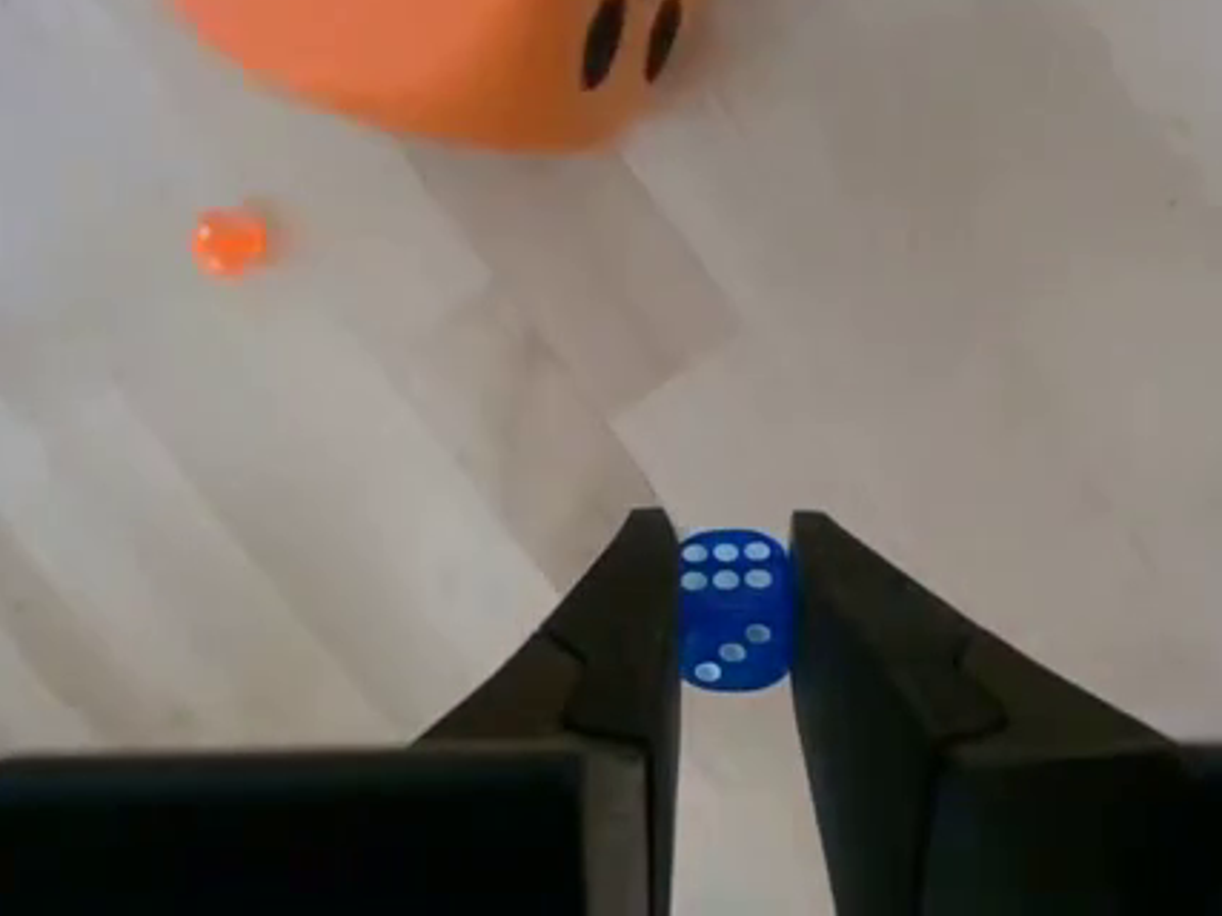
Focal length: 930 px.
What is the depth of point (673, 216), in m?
0.22
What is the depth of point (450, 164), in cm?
23.2
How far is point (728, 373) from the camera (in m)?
0.23
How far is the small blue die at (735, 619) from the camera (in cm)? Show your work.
Actual size: about 1.7 cm
Edges: (735, 528), (735, 691)
Apparent size = 691 - 528 = 163 px
Depth = focal length * actual size / apparent size = 930 * 1.7 / 163 = 9.7 cm
